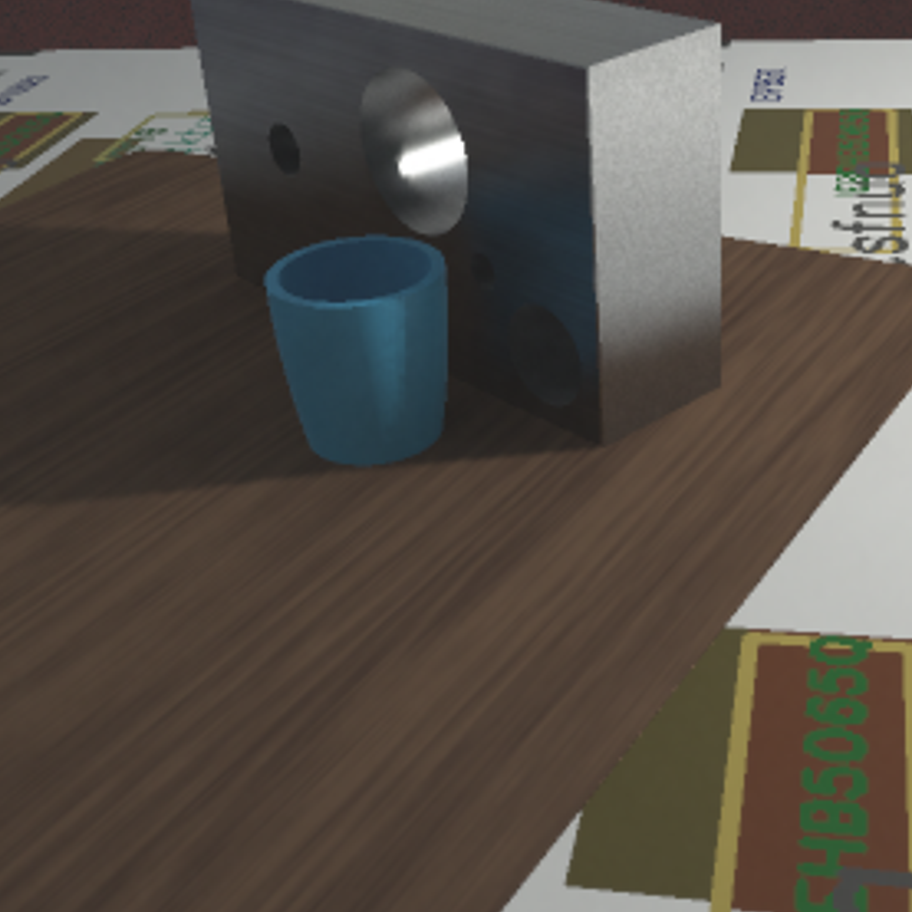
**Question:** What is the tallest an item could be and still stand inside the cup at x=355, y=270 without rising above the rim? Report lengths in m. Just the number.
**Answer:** 0.05

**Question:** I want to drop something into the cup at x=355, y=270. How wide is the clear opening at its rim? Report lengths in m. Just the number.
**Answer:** 0.04

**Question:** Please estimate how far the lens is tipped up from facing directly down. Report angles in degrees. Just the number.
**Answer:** 60

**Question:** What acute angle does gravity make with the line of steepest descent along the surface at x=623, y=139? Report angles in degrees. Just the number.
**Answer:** 0

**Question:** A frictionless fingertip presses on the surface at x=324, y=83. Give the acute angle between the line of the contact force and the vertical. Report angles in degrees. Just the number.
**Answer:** 90

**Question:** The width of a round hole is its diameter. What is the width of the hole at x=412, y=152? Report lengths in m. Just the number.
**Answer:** 0.05

